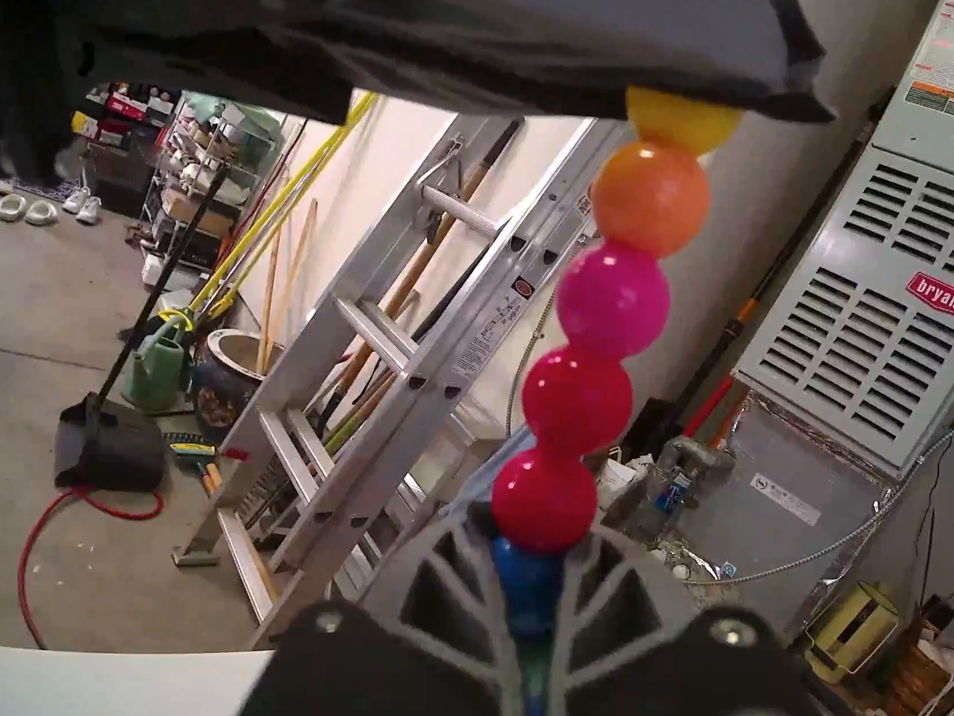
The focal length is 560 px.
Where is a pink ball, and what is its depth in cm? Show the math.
Pixel: (613, 313)
Edge pixels: (561, 279), (666, 322)
Apparent size = sqrt((666 - 561)^2 + (322 - 279)^2) = 113 px
Real size ≈ 2.1 cm
Distance = focal length * real size / apparent size = 560 * 2.1 / 113 = 10.4 cm
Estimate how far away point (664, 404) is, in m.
1.549
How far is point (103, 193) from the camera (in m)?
3.139
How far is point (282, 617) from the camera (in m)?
1.032
